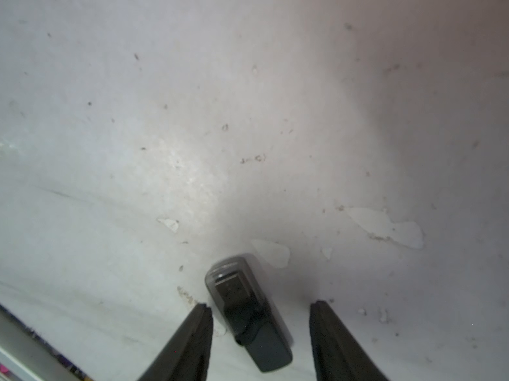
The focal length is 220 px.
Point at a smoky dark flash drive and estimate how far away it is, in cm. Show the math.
Position in the image: (242, 303)
Edge pixels: (219, 262), (277, 368)
Apparent size = sqrt((277 - 219)**2 + (368 - 262)**2) = 121 px
True size ~ 5.5 cm
Depth = focal length * true size / apparent size = 220 * 5.5 / 121 = 10.0 cm
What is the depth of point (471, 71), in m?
0.074
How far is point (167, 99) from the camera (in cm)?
8.1
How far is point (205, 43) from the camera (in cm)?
7.6
